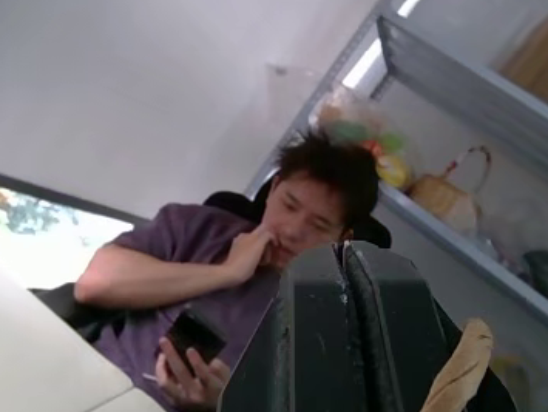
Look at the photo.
The vector from the surface at (429, 323) to the surface at (173, 374) has a length of 89.3 cm.
The surface at (368, 153) lies at roughly 112.0 cm from the camera.
As the crow flies, the surface at (368, 153) to the surface at (190, 284) is 39.9 cm.
The distance from the camera to the surface at (429, 323) comes out to 6.9 cm.
Looking at the surface at (190, 284) and the surface at (34, 355), the one further back is the surface at (190, 284).
From where the picture was taken, the surface at (173, 374) is about 91.2 cm away.
The camera is separated from the surface at (446, 408) by 5.8 cm.
